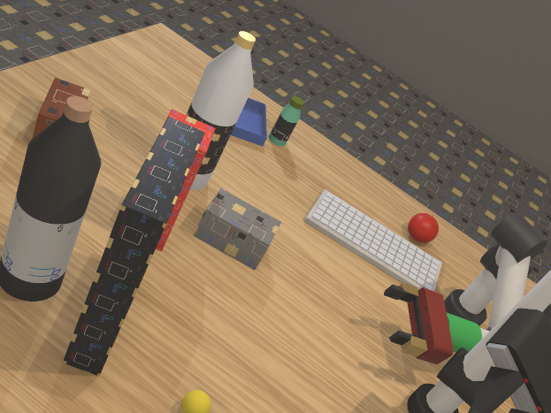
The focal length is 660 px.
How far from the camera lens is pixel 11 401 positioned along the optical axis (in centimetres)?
80.5

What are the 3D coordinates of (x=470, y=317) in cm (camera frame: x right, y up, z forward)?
(38.1, -21.6, 127.0)

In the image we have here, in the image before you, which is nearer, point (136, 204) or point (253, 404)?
point (136, 204)

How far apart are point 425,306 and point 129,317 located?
1.601 ft

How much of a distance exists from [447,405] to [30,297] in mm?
647

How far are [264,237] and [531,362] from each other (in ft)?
1.96

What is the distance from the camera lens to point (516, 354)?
1.955 feet

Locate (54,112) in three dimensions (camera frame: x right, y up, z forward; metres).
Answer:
(-0.375, 0.159, 1.130)

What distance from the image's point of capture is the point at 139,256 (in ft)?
2.44

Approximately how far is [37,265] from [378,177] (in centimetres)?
92.4

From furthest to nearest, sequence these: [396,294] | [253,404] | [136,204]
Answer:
[396,294] > [253,404] > [136,204]

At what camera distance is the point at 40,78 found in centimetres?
131.7

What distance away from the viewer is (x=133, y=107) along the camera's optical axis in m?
1.38

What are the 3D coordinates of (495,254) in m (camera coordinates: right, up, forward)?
(0.410, -0.089, 1.215)

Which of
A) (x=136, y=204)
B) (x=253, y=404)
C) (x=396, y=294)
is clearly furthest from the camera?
(x=396, y=294)

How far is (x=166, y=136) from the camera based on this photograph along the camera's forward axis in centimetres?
83.0

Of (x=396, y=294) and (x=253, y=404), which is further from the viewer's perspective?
(x=396, y=294)

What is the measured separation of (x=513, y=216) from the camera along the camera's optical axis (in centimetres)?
114.4

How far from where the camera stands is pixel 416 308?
3.661 ft

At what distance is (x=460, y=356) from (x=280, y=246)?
40.0 cm

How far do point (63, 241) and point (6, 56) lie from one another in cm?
199.1

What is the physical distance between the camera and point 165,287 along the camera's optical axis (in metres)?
1.05
